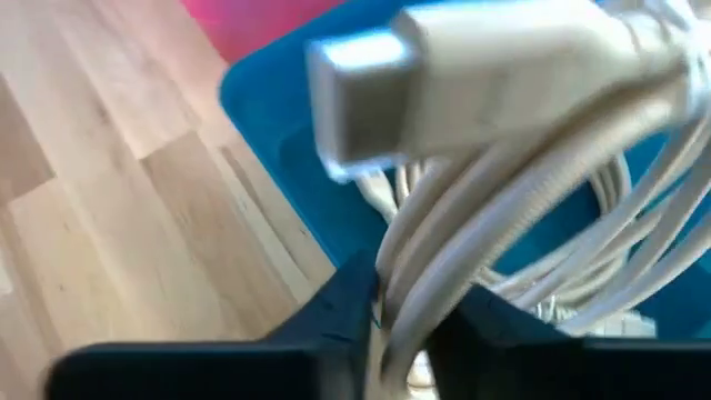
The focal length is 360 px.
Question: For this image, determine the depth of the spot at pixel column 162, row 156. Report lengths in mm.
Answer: Somewhere near 220 mm.

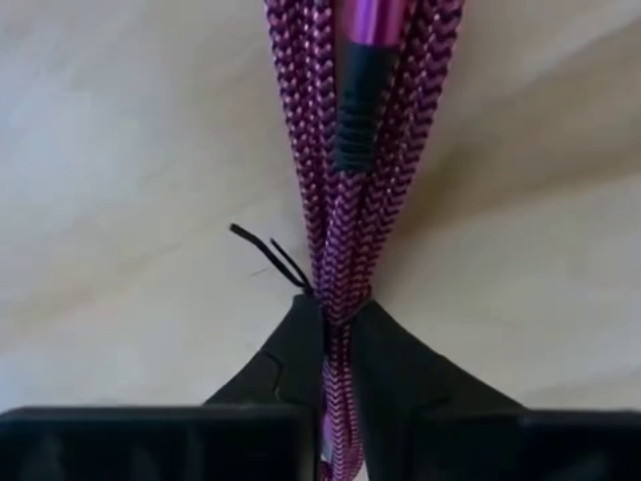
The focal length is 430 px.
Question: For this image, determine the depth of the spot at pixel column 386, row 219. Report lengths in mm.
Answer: Somewhere near 87 mm.

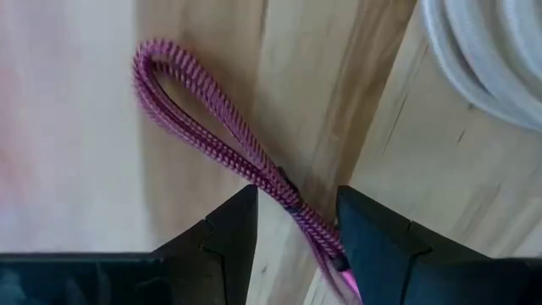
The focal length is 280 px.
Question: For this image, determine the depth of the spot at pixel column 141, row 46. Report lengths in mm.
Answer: Somewhere near 93 mm.

